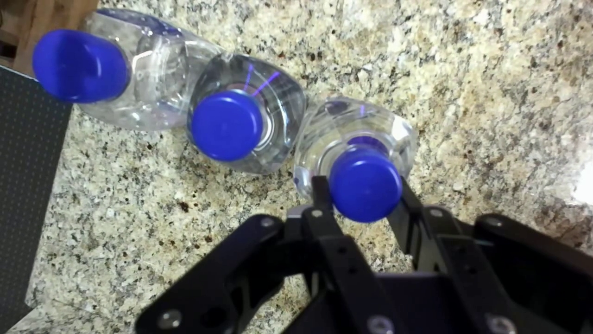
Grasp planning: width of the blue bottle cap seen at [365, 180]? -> Probably around 0.028 meters.
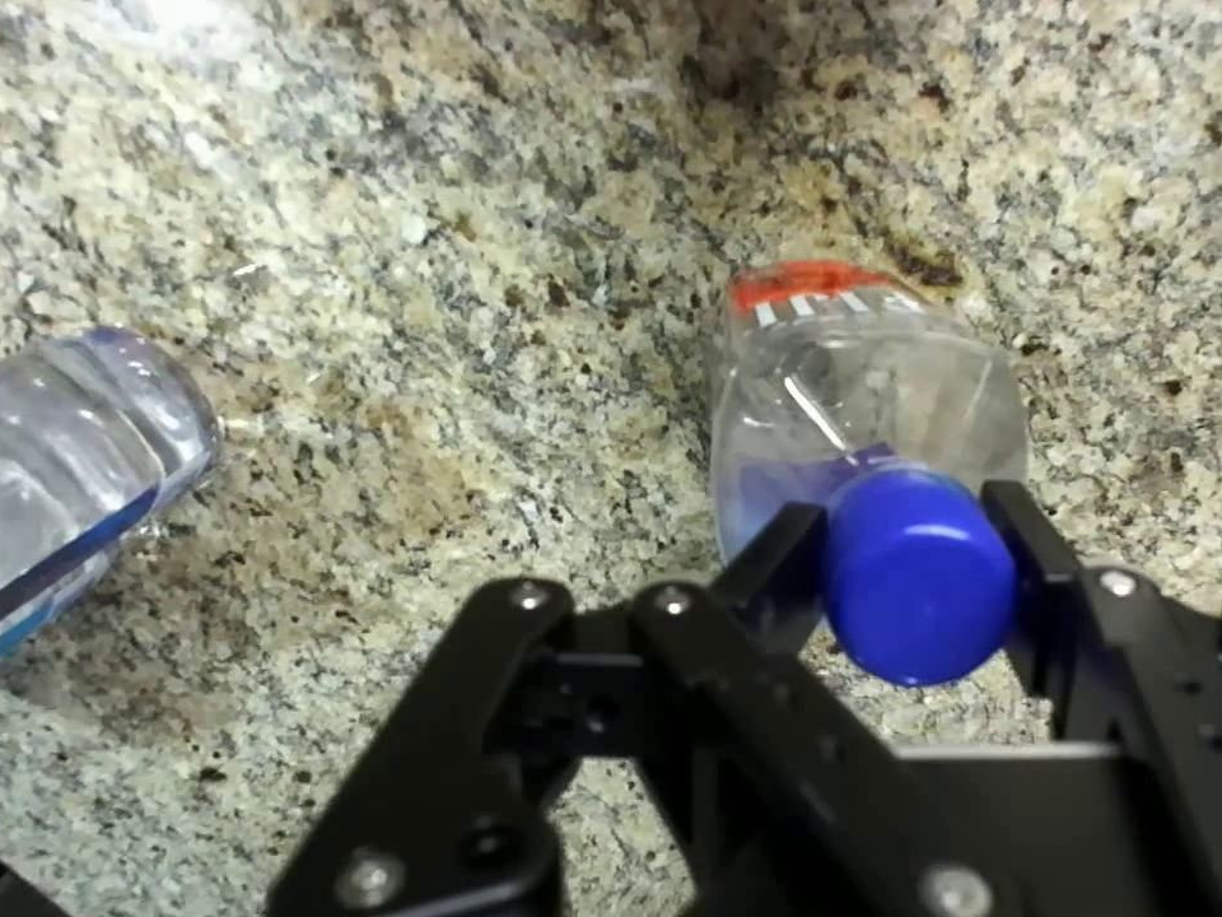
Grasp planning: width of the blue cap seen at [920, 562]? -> Probably around 0.029 meters.
